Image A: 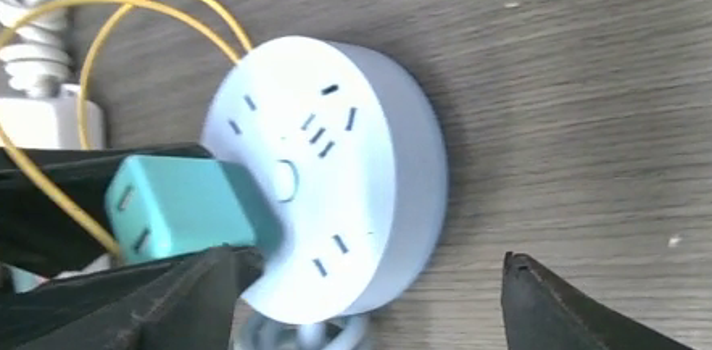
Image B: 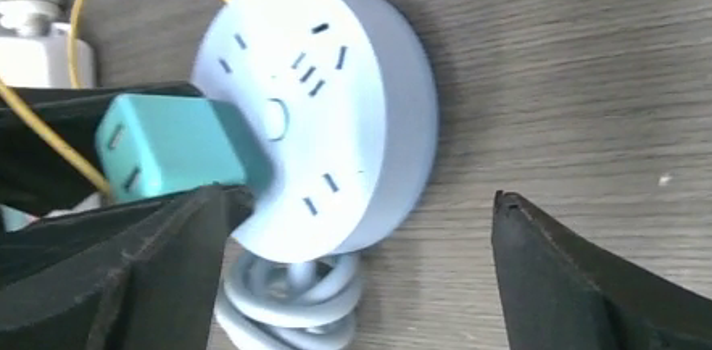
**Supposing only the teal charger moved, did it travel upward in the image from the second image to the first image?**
No

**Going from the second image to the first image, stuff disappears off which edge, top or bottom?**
Bottom

